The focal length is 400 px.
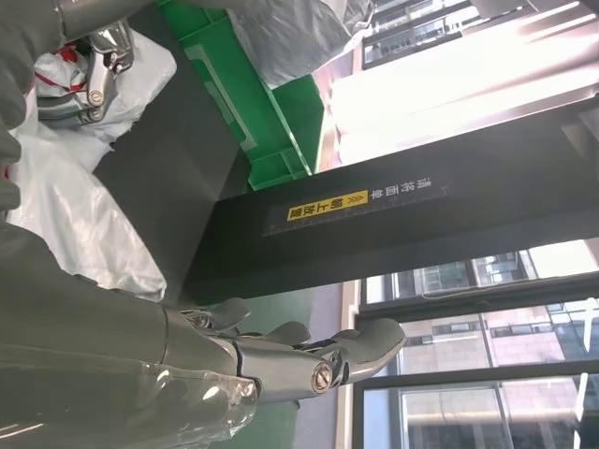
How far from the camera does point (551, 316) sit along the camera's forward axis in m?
2.854

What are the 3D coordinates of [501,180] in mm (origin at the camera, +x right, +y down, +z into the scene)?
(186, -41, 373)

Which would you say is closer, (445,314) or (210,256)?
(210,256)

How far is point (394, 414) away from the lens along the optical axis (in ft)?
9.359

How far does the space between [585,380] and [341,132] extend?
9.764 feet

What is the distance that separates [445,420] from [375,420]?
0.457 metres

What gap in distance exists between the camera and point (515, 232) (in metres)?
0.340

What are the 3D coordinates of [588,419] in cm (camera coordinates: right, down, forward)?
(170.1, 115.1, 235.5)

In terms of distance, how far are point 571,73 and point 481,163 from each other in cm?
419.6

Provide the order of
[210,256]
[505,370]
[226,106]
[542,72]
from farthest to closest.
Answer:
[542,72], [505,370], [226,106], [210,256]

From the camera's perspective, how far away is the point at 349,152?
13.681 feet

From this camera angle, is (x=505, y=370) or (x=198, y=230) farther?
(x=505, y=370)

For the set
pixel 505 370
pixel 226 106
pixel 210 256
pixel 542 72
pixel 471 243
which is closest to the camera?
pixel 471 243

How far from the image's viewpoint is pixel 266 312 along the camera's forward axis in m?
0.666

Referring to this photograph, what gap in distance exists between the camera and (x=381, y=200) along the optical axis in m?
0.421

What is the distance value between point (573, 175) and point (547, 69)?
4132mm

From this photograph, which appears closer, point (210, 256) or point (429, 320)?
point (210, 256)

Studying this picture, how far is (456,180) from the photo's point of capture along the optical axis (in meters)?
0.397

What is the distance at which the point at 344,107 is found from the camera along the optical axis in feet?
14.074

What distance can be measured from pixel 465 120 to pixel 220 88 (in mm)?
3752

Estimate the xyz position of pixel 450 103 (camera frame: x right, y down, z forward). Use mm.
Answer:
(1472, -1181, 3941)

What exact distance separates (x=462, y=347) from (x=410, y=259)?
296.8 centimetres

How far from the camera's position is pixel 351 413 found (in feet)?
8.602
